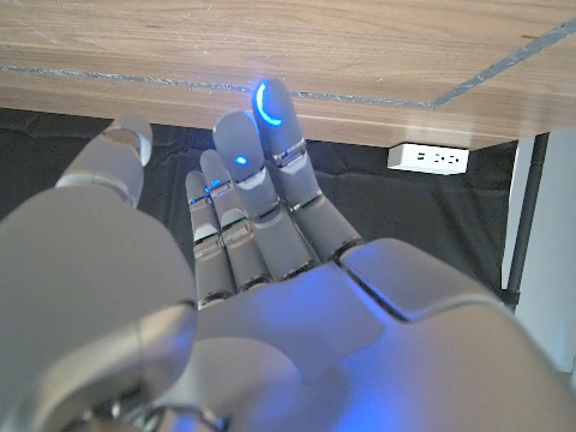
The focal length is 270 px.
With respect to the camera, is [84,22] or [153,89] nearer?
[84,22]

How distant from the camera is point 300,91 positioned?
0.39 meters

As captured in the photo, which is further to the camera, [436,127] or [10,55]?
[436,127]

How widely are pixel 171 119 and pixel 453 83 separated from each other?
0.51 metres

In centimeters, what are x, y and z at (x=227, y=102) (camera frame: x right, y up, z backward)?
(-10.6, 17.7, -45.1)

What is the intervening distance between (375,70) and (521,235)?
1.672 feet

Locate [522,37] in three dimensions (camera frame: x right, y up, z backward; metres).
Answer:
(0.191, 0.136, -0.258)

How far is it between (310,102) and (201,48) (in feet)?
0.62

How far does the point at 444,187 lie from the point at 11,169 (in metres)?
1.08

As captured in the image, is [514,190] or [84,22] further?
[514,190]

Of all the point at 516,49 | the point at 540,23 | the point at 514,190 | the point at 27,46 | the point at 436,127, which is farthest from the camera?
the point at 514,190

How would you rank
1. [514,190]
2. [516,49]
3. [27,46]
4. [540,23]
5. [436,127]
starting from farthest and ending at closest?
[514,190] → [436,127] → [27,46] → [516,49] → [540,23]

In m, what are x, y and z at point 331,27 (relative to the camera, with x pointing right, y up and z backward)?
(0.037, 0.154, -0.250)

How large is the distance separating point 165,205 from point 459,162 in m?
0.67

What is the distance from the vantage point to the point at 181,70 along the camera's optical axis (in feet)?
1.13

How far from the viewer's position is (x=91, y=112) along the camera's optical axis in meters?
0.57

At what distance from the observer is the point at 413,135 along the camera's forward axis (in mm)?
555

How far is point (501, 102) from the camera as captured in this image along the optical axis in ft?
1.27

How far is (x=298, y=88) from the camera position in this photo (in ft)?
1.25

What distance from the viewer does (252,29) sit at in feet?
0.84

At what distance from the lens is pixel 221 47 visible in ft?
0.95

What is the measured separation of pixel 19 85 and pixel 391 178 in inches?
31.26

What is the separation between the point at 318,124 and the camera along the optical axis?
53.7cm
